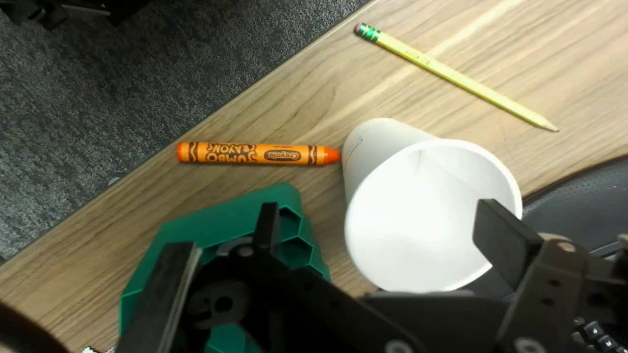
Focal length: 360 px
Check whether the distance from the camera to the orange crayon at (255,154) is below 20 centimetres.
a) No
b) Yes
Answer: a
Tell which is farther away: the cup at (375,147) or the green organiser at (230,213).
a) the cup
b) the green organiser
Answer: b
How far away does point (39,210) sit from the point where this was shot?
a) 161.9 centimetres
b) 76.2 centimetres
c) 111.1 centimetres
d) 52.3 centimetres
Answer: c
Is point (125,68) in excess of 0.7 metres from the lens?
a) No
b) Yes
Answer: b
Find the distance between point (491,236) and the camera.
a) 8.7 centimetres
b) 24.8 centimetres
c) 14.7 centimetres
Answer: c
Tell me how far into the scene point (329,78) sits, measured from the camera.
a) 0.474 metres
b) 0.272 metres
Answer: b
